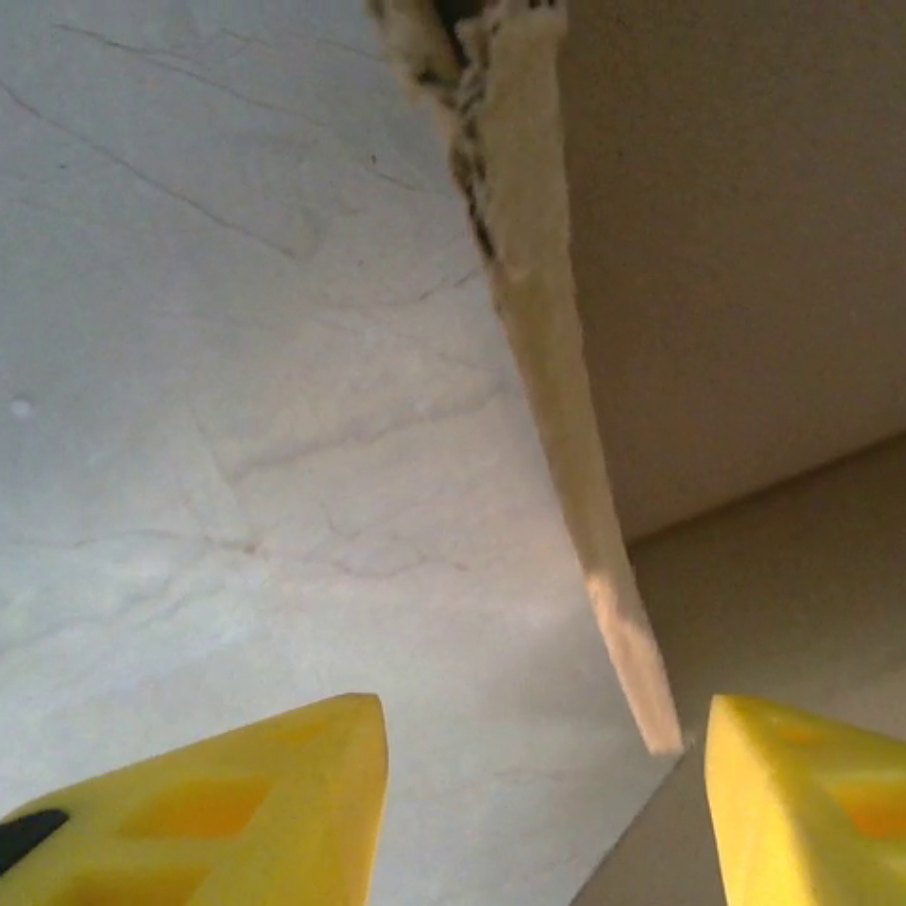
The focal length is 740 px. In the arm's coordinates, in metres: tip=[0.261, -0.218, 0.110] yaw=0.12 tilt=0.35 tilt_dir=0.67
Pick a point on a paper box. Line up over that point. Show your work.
Paper box: at (855, 284)
Spot straight below the gripper: (427, 501)
Offset right in the picture ≈ 0.109 m
Offset up in the picture ≈ 0.050 m
Picture right, in the arm's axes = (cos(yaw), sin(yaw)) = (cos(0.12), sin(0.12)) = (0.993, 0.120)
Picture up, in the arm's axes = (-sin(yaw), cos(yaw)) = (-0.120, 0.993)
Move = offset right × picture right + offset up × picture up = 0.109 × (0.993, 0.120) + 0.050 × (-0.120, 0.993) = (0.102, 0.063) m
Target = tip + move = (0.261, -0.218) + (0.102, 0.063) = (0.363, -0.155) m
Distance to move = √(0.102² + 0.063²) = 0.120 m
Lined up already (within 0.02 m)? 0.120 ≥ 0.02, so no
